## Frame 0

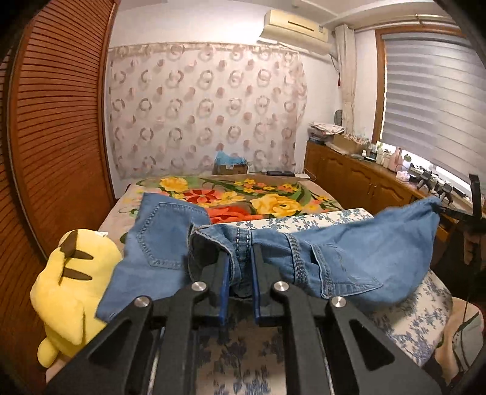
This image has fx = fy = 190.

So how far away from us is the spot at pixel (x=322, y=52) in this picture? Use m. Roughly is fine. 1.6 m.
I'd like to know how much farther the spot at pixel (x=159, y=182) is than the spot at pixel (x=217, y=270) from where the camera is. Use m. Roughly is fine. 1.2 m.
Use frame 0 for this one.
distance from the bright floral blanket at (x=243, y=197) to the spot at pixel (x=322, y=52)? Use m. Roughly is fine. 2.2 m.
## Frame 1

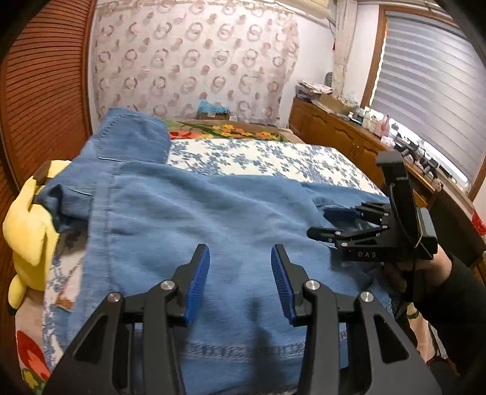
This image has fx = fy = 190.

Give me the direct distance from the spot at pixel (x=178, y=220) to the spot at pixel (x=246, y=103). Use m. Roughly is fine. 2.1 m.
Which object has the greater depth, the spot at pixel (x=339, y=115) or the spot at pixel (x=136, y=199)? The spot at pixel (x=339, y=115).
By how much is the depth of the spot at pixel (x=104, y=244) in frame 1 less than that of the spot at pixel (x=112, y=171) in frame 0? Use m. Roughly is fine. 1.7 m.
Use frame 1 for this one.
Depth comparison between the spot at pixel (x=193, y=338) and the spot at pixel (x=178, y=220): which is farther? The spot at pixel (x=178, y=220).
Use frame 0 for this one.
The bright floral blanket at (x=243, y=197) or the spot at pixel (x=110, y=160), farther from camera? The spot at pixel (x=110, y=160).
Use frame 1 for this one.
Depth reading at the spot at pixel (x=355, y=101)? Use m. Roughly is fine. 1.6 m.
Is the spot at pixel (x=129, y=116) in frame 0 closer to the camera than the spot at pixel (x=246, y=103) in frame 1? Yes.
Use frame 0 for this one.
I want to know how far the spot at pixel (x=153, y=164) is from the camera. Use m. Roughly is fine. 1.9 m.
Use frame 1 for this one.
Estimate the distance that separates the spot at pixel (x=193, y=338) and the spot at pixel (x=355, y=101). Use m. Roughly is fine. 2.3 m.
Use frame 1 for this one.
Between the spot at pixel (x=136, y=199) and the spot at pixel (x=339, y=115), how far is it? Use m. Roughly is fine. 1.9 m.
